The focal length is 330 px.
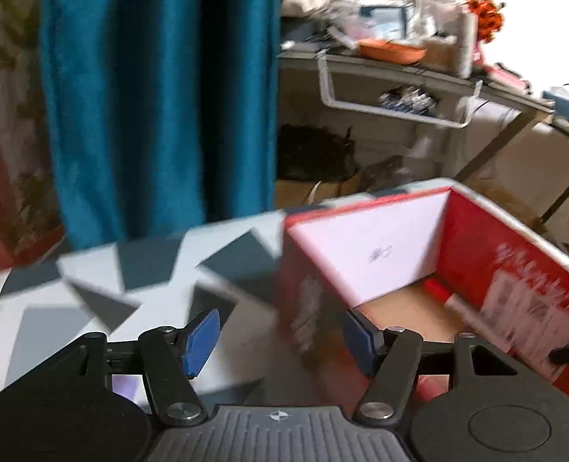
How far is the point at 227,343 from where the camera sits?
0.967 ft

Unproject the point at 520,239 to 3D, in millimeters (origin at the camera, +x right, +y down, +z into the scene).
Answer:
(228, 8, 257)

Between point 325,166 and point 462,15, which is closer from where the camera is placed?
point 462,15

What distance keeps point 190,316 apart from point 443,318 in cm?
27.0

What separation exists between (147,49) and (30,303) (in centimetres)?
32.7

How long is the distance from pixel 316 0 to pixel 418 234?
0.55 meters

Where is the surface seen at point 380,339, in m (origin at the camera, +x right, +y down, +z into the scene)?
(0.030, 0.034, 0.095)

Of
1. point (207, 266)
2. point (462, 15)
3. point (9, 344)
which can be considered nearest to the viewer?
point (9, 344)

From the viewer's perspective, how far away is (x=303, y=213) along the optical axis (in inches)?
20.74

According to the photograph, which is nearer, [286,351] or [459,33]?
[286,351]

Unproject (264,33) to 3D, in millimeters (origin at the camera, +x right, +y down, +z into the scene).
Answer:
(-28, -276, 399)

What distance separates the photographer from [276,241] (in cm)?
44.3

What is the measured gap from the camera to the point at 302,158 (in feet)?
3.00

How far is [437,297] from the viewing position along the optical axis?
344mm

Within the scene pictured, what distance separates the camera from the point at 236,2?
350 mm

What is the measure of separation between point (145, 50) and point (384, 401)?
0.38 meters

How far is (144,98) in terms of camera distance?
334 mm

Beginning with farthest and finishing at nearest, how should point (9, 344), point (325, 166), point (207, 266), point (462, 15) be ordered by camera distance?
point (325, 166) > point (462, 15) > point (207, 266) > point (9, 344)

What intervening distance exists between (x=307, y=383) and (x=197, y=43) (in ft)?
1.29

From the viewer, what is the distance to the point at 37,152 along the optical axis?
718mm

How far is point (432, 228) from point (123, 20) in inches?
16.22

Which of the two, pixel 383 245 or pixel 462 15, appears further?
pixel 462 15

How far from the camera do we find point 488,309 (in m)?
0.30
